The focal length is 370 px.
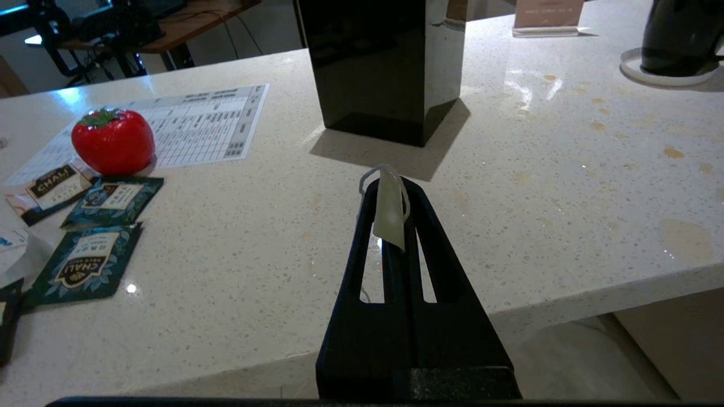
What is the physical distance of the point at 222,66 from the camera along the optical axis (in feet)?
2.147

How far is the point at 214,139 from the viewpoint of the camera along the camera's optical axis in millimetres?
453

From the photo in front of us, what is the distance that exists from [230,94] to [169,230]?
0.293 meters

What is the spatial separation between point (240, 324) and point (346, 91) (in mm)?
259

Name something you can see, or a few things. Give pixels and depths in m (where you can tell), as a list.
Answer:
- tea bag (389,211)
- white counter (509,187): 0.339 m

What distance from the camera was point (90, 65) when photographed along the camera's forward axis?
3.697ft

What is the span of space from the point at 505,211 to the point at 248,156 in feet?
0.914

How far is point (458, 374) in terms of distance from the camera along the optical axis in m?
0.065

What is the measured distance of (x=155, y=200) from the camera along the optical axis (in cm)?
37.0

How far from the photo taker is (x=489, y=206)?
0.322 meters

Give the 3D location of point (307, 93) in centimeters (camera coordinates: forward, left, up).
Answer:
(52.9, 7.9, 16.7)

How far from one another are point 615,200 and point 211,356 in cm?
33.9

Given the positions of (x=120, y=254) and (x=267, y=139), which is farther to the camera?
(x=267, y=139)

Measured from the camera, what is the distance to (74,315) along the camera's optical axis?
280mm

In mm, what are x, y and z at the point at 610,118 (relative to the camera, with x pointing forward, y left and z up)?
(405, -274, 101)

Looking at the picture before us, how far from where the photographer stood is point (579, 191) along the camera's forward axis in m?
0.324

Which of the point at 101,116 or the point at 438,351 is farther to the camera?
the point at 101,116

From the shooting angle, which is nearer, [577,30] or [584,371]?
[577,30]
